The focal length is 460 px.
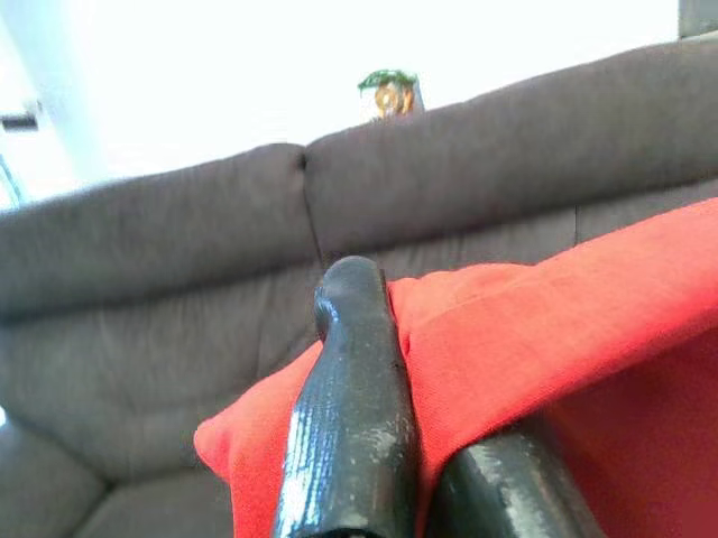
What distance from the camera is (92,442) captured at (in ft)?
2.72

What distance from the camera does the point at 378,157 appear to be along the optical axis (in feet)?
2.38

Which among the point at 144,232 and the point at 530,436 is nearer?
the point at 530,436

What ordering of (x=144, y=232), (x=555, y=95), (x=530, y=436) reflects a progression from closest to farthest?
(x=530, y=436) → (x=555, y=95) → (x=144, y=232)

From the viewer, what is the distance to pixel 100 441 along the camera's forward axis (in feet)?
2.71

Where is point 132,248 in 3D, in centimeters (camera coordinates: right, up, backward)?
(-39.9, 3.3, -78.3)

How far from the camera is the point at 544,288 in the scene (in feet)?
0.21

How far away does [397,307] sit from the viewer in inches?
3.31

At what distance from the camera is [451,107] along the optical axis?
28.82 inches

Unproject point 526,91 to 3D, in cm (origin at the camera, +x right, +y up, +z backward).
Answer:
(25.1, 27.2, -70.0)

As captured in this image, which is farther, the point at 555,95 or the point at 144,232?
the point at 144,232

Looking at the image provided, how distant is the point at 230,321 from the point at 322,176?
29.8 cm

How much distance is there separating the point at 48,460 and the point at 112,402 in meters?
0.15

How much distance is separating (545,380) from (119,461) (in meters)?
0.96

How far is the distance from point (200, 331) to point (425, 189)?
0.46 m

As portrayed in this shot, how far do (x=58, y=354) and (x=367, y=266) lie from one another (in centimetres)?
95.3

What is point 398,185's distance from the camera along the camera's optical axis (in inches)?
28.29

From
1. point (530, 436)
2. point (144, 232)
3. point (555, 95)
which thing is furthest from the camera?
point (144, 232)

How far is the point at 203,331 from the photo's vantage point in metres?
0.80

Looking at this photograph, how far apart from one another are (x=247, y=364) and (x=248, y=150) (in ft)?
1.23

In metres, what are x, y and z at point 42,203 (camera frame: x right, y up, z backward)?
(-0.595, 0.119, -0.836)

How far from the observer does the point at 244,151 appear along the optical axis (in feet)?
2.62
